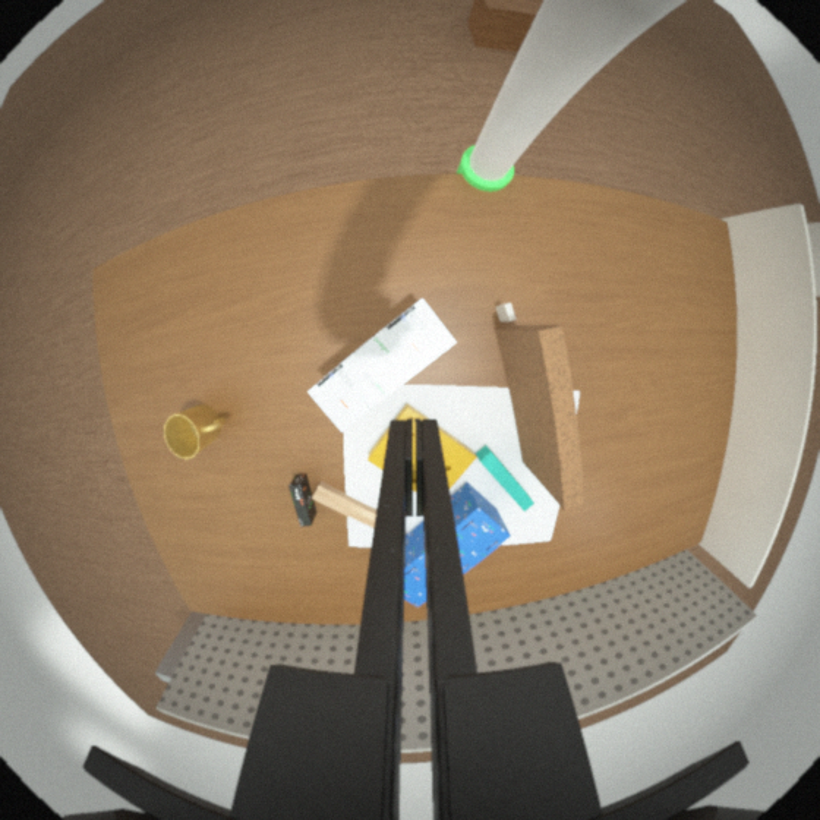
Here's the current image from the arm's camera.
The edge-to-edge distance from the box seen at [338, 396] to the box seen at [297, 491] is 150mm.
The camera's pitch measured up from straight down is 14°.
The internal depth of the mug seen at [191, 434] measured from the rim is 79mm.
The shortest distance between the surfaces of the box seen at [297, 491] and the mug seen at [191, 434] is 153mm.
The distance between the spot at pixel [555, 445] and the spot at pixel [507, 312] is 210mm.
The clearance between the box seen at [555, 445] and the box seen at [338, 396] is 87mm.
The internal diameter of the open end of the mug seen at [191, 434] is 75mm.
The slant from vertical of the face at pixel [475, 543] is 90°.
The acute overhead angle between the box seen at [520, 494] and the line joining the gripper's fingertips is 49°.
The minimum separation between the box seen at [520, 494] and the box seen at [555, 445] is 29mm.
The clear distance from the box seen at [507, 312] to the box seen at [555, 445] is 10mm.
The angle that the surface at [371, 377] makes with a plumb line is 90°.
